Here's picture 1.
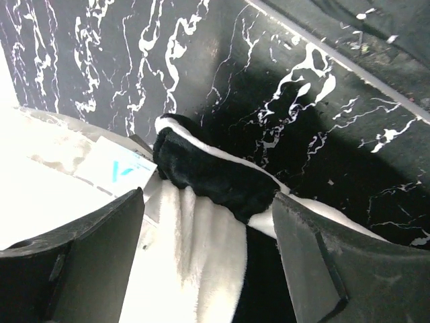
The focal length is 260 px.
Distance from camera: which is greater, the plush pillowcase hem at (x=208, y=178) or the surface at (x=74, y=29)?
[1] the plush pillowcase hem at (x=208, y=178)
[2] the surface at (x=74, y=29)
[2] the surface at (x=74, y=29)

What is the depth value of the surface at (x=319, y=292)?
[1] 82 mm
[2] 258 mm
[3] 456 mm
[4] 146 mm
[1] 82 mm

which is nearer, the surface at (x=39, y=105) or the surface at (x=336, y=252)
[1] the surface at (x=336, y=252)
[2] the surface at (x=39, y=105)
[1] the surface at (x=336, y=252)

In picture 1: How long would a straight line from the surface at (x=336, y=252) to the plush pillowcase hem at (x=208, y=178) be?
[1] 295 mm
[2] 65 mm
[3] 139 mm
[3] 139 mm

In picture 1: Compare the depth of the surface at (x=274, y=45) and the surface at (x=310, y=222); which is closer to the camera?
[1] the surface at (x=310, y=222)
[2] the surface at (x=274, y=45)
[1] the surface at (x=310, y=222)

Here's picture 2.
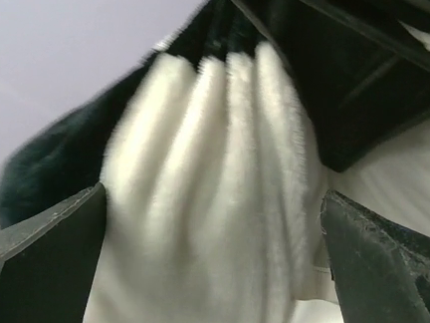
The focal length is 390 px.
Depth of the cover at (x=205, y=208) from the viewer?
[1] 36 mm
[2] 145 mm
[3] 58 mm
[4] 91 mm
[2] 145 mm

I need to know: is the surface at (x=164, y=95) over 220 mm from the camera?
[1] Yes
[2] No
[2] No

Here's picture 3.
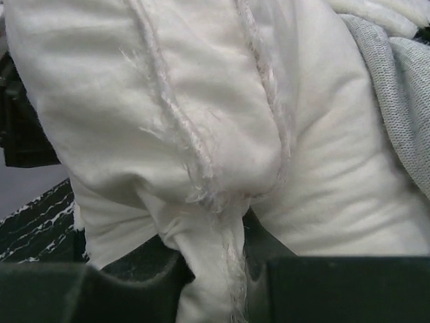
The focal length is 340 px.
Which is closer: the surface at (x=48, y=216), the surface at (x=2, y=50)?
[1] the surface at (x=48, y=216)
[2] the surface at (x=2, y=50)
[2] the surface at (x=2, y=50)

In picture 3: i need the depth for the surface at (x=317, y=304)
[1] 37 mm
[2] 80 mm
[1] 37 mm

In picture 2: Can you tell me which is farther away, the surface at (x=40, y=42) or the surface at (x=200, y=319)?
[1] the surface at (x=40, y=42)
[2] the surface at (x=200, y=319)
[1] the surface at (x=40, y=42)

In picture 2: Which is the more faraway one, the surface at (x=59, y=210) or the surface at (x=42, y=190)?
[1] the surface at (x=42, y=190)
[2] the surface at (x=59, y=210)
[1] the surface at (x=42, y=190)

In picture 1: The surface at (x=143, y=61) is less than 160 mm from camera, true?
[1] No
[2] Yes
[1] No

